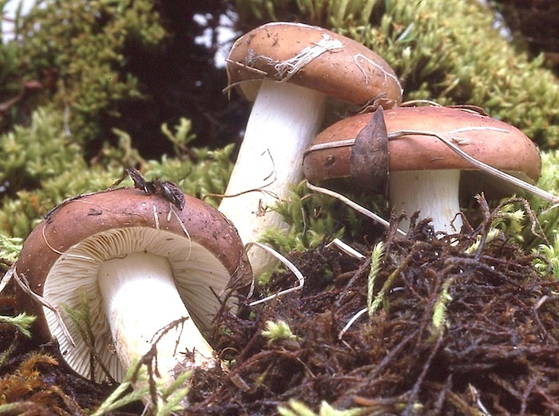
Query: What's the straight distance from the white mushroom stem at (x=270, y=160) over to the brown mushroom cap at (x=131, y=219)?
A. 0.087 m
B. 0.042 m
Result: A.
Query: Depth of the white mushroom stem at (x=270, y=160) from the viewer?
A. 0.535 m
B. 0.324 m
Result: B.
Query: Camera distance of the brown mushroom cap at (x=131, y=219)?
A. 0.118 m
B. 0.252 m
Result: B.
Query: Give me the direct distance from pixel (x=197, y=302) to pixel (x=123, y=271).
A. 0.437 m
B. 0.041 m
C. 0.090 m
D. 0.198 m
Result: B.
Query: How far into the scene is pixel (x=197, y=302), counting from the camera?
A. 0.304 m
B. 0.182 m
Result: A.
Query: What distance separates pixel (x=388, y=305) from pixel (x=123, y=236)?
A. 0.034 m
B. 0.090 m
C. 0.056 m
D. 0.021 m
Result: B.
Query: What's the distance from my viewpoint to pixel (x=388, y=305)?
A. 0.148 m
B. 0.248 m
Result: B.
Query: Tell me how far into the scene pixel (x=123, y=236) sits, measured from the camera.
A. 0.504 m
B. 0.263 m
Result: B.
